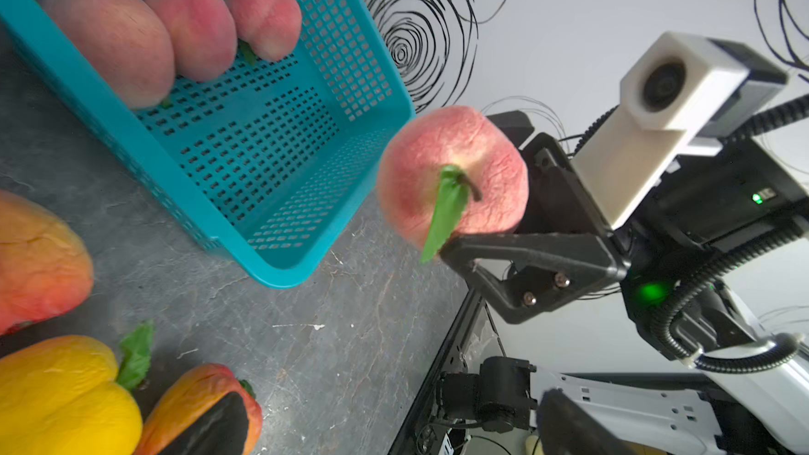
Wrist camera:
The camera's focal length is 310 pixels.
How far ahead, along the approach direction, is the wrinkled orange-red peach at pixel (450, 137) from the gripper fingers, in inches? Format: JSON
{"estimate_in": 3.3}
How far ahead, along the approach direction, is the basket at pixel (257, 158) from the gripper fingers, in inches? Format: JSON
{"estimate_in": 10.8}
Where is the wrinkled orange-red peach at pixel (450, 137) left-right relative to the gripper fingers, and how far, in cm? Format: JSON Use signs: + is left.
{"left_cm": -2.8}
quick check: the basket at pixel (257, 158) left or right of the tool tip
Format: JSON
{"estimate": "left"}
